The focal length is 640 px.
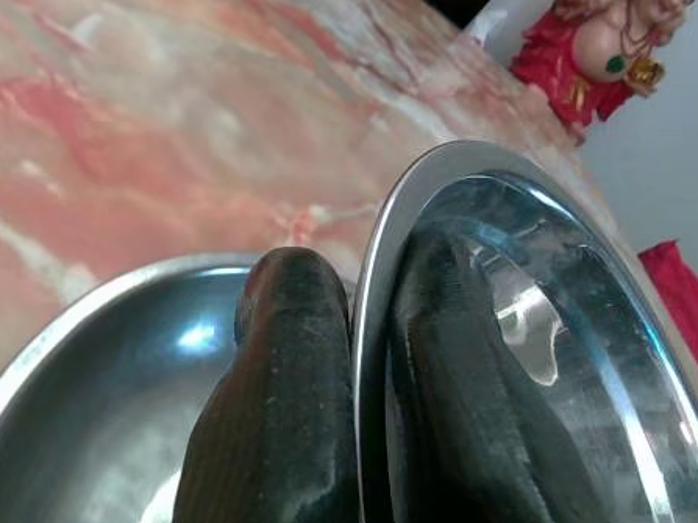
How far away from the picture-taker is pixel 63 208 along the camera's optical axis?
20.6 cm

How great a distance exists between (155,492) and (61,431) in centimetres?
3.1

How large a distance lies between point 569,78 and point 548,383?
1342 mm

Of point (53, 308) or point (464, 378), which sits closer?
point (464, 378)

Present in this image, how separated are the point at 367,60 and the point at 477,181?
393mm

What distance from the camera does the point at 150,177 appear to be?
9.60 inches

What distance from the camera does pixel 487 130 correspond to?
0.599 metres

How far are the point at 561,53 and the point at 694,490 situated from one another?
4.380ft

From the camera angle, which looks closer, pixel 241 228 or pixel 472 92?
pixel 241 228

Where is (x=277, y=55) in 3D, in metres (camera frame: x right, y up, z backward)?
(-0.046, 0.131, -0.397)

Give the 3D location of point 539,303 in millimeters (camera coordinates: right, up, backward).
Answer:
(53, -12, -182)

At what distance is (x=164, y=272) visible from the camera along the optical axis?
0.589 ft

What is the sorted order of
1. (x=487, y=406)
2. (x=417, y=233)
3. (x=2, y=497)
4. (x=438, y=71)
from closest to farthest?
(x=487, y=406) → (x=417, y=233) → (x=2, y=497) → (x=438, y=71)

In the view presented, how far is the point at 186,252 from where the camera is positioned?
0.231 metres

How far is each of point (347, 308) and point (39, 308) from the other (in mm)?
126

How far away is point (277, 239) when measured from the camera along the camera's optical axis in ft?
0.893

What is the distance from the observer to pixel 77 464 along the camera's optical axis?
0.498ft

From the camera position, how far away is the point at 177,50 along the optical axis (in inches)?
12.50

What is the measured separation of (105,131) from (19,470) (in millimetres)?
147

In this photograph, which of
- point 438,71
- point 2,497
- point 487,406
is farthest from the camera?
point 438,71

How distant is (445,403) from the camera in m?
0.065

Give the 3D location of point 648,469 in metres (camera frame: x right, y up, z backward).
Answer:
(0.084, -0.058, -0.184)

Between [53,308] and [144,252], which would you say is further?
[144,252]
